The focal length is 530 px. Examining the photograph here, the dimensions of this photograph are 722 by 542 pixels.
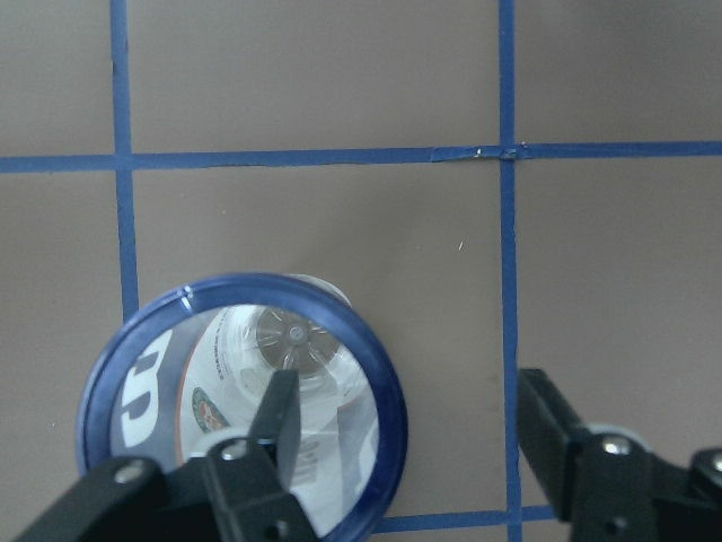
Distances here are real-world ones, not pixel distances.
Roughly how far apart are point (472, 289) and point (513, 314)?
3.2 centimetres

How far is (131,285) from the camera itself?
12.80 inches

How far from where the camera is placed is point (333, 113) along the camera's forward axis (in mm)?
333

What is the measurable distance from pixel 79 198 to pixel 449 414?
0.267m

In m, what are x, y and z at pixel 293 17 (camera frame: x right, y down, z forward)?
(-0.048, -0.158, 0.330)

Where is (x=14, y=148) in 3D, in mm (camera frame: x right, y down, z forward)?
(-216, -73, 319)

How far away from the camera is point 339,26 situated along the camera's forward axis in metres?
0.332

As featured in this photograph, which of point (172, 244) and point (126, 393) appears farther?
point (172, 244)

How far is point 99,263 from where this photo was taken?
323 millimetres

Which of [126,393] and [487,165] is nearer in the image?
[126,393]

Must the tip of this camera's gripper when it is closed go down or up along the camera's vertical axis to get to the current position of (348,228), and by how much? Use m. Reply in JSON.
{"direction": "up", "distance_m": 0.064}

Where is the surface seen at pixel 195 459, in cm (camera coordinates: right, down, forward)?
(-3.6, 3.9, 10.8)

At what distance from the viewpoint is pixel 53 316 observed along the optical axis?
322 millimetres

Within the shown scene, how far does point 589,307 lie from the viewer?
346 mm

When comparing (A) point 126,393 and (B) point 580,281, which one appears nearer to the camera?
(A) point 126,393

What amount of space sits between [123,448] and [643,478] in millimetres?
191

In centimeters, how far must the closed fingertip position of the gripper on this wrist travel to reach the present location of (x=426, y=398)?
18.6

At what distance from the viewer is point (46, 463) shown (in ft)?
1.056

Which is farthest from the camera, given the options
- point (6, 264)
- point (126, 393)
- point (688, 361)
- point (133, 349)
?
point (688, 361)

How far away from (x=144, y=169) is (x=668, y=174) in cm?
33.7

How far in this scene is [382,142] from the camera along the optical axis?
335 mm

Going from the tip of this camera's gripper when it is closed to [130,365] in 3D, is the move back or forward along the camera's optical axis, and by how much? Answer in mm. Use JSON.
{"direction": "forward", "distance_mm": 50}

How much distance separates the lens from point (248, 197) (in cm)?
32.9

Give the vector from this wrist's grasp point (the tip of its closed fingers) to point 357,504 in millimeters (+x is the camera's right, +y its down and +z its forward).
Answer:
(-17, 62, 67)

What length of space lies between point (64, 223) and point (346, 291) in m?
0.178

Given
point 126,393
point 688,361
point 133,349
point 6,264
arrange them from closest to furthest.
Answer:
1. point 133,349
2. point 126,393
3. point 6,264
4. point 688,361
